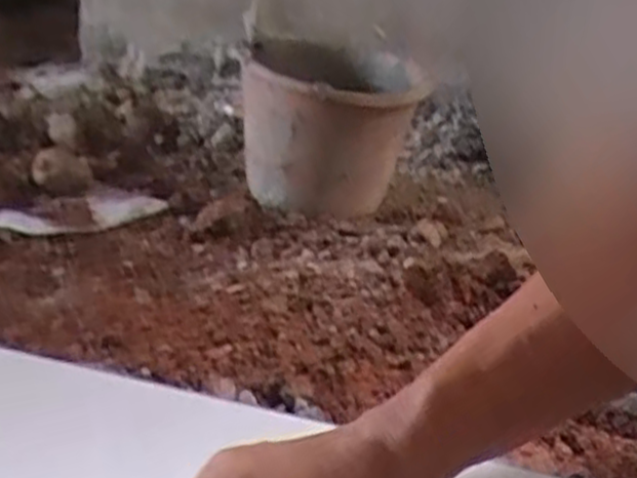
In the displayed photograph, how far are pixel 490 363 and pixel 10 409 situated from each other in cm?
42.2

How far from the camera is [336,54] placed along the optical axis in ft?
3.601

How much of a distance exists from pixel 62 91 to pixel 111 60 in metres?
0.148

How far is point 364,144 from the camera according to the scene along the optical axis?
0.962 m

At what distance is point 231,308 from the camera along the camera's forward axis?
0.771 metres

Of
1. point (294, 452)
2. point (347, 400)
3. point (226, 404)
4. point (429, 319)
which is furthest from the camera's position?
point (429, 319)

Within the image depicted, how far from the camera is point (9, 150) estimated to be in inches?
46.75

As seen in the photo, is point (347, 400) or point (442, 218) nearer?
point (347, 400)

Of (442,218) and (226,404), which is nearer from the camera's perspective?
(226,404)

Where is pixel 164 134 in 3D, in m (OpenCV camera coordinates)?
(-0.238, -0.162, 1.257)

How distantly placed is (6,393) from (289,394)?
215 millimetres

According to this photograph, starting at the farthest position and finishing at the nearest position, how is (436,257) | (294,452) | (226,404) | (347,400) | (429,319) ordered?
1. (436,257)
2. (429,319)
3. (347,400)
4. (226,404)
5. (294,452)

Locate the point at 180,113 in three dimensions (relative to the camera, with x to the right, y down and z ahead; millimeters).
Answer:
(-238, -217, 1396)

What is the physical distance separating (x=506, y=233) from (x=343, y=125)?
25.8 centimetres

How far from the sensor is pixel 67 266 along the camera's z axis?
0.860m

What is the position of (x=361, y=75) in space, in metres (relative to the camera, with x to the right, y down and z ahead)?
(0.059, -0.223, 1.092)

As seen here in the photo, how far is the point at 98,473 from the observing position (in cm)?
64.2

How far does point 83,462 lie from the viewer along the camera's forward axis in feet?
2.091

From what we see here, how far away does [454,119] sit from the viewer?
4.420ft

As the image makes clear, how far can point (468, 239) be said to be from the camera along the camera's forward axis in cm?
99.5

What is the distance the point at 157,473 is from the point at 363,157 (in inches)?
18.55

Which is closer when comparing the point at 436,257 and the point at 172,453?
the point at 172,453

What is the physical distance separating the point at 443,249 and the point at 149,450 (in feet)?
1.481
